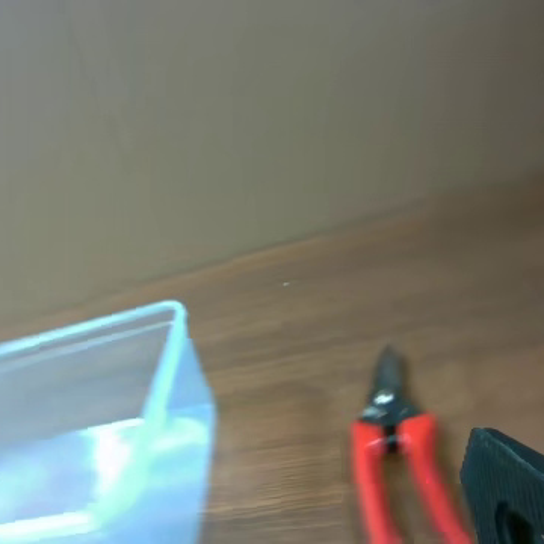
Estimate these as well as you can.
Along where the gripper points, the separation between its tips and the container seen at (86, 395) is 25.2 centimetres.
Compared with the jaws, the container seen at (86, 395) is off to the left.
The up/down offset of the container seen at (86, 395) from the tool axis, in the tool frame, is 19.1 centimetres down.
